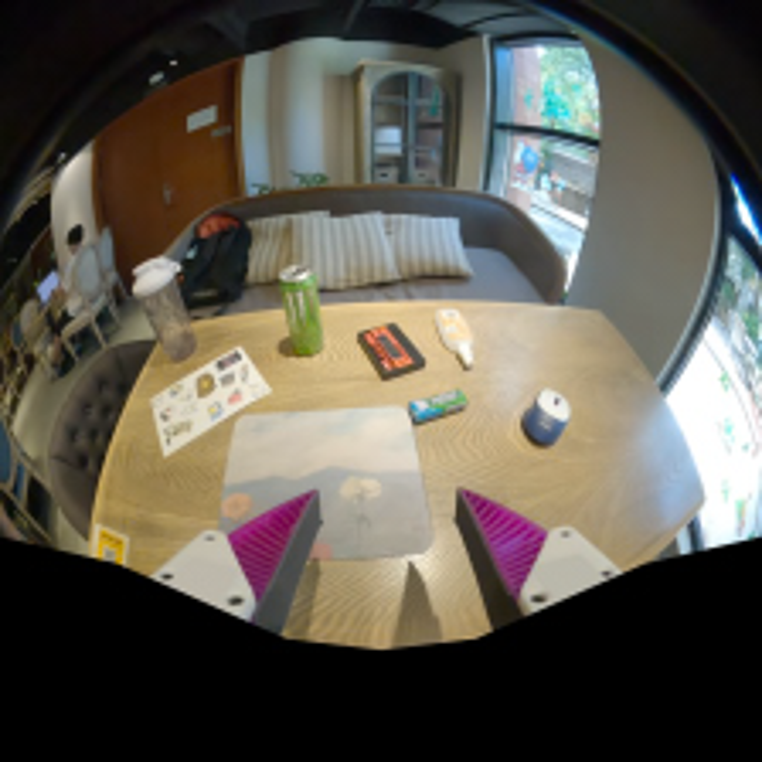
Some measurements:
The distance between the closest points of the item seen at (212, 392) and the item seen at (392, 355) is 17.6 cm.
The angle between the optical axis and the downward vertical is 43°.
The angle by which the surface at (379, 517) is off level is 0°.
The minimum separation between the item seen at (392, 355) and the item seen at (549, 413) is 18.2 cm.
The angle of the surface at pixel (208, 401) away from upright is 90°.
